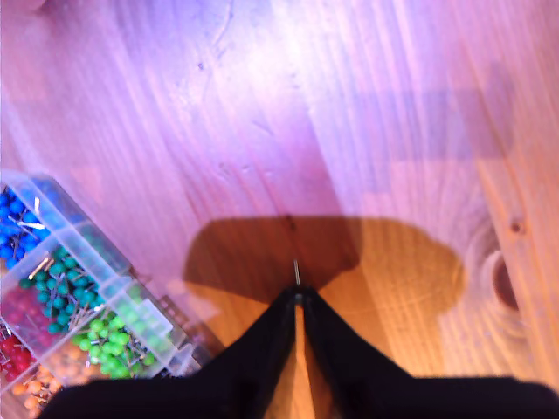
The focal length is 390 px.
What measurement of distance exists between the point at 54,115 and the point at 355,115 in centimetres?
9.6

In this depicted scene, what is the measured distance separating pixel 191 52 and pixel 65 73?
0.040 m

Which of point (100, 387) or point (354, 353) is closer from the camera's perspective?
point (100, 387)

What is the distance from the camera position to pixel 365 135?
0.408 feet

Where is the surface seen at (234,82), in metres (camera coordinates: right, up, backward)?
(-0.016, 0.041, -0.123)

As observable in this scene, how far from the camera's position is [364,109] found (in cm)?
12.3

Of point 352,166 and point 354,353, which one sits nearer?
point 354,353

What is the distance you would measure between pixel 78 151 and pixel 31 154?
1.6cm

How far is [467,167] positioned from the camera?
0.410 ft

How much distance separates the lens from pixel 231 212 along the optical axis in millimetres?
130

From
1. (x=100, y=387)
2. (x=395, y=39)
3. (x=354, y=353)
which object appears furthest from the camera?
(x=395, y=39)

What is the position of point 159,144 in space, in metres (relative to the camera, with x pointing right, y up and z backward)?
(-0.040, 0.022, -0.127)

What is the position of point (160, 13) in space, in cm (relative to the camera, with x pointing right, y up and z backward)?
(-3.8, 6.1, -12.1)

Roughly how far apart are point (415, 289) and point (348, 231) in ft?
0.098

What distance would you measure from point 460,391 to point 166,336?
9.2 centimetres

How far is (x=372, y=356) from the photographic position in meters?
0.087

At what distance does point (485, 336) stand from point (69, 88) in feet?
0.518

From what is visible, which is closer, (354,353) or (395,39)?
(354,353)

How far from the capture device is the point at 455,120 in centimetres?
12.3

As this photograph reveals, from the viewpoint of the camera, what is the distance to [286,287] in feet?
0.436

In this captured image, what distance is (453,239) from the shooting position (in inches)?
5.07

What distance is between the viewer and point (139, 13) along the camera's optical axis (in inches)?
4.76

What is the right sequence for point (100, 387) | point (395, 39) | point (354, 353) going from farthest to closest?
point (395, 39) → point (354, 353) → point (100, 387)
